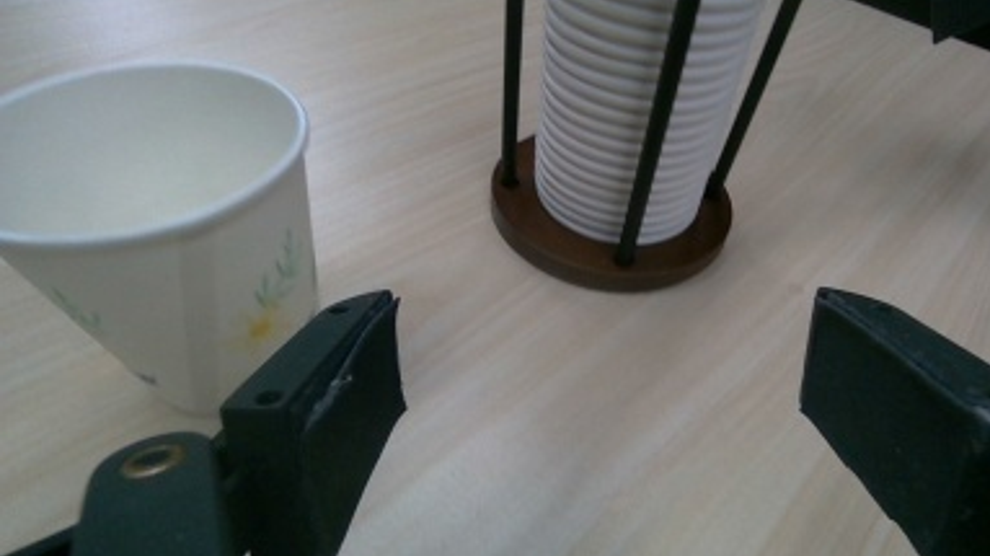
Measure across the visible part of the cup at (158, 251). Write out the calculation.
True size: about 9.1 cm
Endpoints: (158, 63), (158, 394)
Size in pixels = 394 - 63 = 331 px
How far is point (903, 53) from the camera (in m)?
0.437
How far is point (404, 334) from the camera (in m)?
0.198
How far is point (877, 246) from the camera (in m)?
0.263
